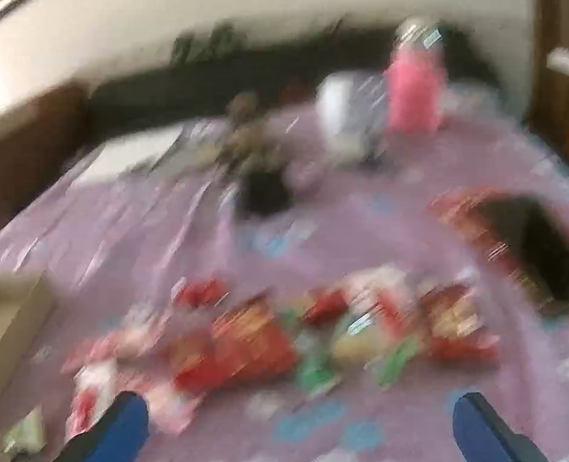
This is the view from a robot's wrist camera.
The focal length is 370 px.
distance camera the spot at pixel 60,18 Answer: Roughly 1549 mm.
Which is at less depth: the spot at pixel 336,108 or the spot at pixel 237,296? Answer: The spot at pixel 237,296.
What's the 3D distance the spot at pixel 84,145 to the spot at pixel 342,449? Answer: Roughly 1943 mm.
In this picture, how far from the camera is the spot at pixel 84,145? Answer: Roughly 1691 mm.
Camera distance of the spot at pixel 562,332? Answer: Roughly 212 mm.
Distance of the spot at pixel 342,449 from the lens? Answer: Roughly 178 mm.
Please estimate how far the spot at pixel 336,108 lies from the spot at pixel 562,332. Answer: Roughly 363 mm.
